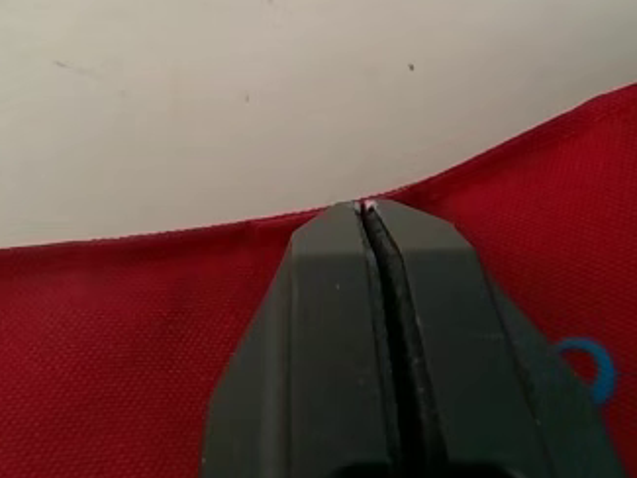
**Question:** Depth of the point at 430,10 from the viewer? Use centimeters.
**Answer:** 13.1 centimeters

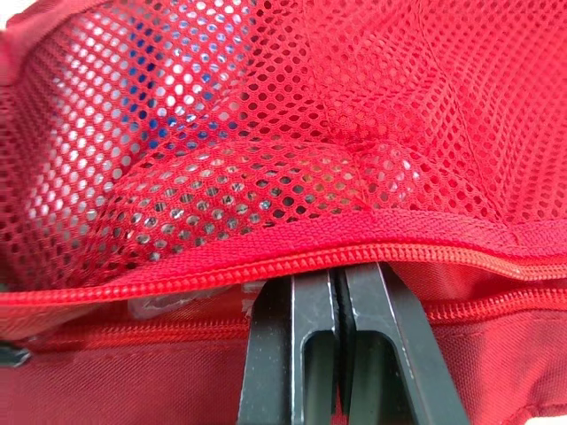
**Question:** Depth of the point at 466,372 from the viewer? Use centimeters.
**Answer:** 9.0 centimeters

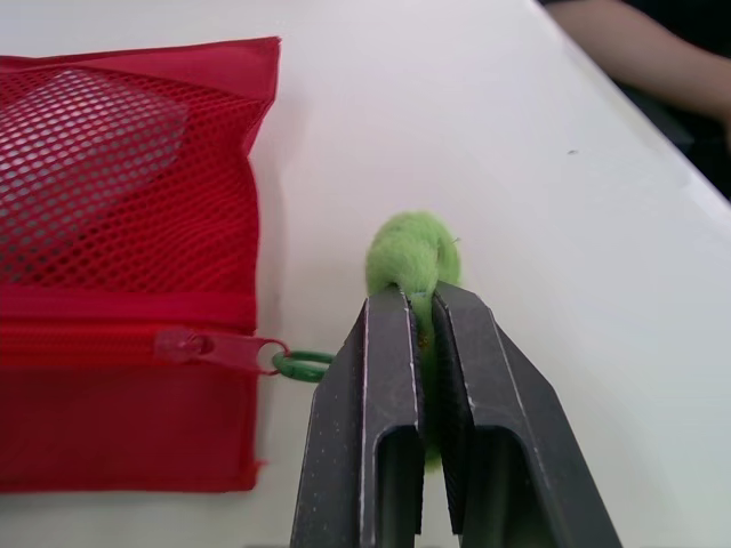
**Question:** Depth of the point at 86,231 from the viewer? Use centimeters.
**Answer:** 13.1 centimeters

